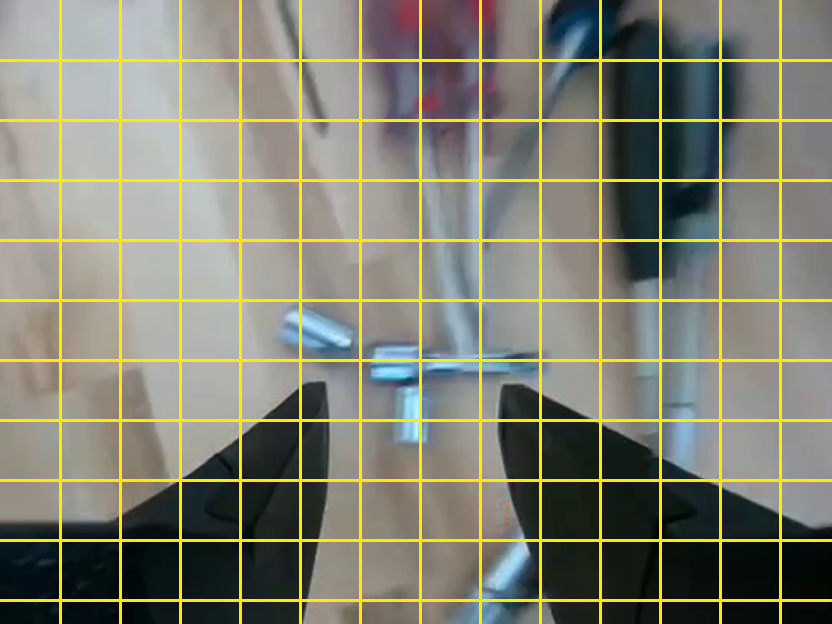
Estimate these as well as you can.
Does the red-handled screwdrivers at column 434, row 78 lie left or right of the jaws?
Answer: Pretty sure it's right.
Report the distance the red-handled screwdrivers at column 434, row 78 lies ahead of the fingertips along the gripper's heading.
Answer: Something like 17.8 centimetres.
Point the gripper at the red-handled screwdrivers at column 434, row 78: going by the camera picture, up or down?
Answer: Up, as the camera sees it.
